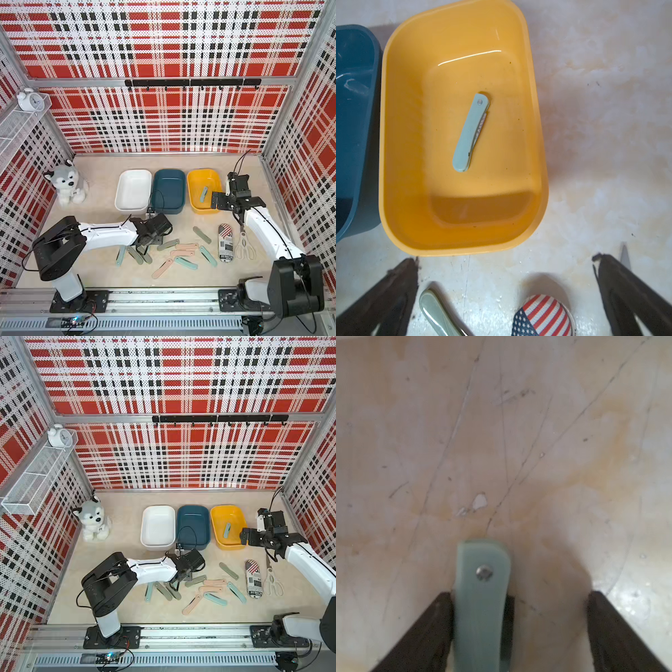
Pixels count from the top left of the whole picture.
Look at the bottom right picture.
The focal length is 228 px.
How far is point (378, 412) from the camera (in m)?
0.10
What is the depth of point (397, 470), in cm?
9.8
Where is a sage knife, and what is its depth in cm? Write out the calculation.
Location: (482, 611)
Opposite edges: (454, 609), (512, 610)
Size in the image = √((512 − 454)² + (610 − 609)²) = 58 px
Physical size ≈ 2.4 cm
Distance from the camera = focal length × physical size ÷ size in the image = 228 × 2.4 ÷ 58 = 9.4 cm
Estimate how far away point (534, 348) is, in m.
0.10
